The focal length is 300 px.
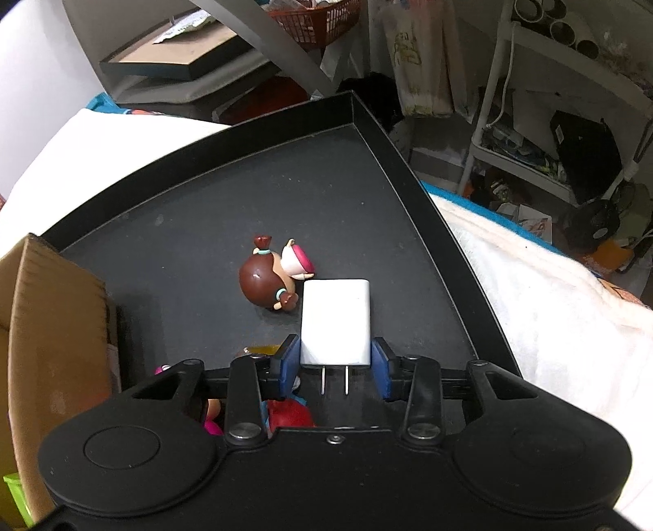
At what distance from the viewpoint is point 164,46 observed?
46.5 cm

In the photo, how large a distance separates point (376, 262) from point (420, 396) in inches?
4.77

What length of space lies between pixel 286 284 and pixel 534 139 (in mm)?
561

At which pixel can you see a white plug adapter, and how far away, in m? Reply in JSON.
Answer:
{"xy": [335, 320], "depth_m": 0.135}

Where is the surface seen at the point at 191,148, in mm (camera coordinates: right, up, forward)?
(-117, 98, 214)

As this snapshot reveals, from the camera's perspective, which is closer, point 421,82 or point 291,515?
point 291,515

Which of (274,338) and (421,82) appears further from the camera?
(421,82)

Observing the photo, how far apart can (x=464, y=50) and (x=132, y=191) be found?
0.49 metres

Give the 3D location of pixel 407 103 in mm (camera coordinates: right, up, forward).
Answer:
(129, 294, 474)

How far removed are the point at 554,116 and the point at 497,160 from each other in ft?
0.57

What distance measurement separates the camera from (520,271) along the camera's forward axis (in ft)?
0.54

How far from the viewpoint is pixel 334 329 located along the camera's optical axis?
134 millimetres

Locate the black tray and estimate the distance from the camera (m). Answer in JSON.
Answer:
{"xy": [228, 213], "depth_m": 0.215}

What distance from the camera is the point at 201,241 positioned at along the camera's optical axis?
0.21m

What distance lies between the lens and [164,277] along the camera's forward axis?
7.76 inches

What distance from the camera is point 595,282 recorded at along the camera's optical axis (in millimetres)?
151

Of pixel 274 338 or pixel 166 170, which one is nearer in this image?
pixel 274 338

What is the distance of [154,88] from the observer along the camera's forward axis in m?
0.44

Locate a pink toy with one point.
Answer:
[212, 424]

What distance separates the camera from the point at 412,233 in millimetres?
193

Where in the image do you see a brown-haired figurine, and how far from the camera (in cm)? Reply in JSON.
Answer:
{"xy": [269, 282], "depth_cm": 16.0}

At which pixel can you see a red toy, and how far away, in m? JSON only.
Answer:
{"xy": [287, 413], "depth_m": 0.121}
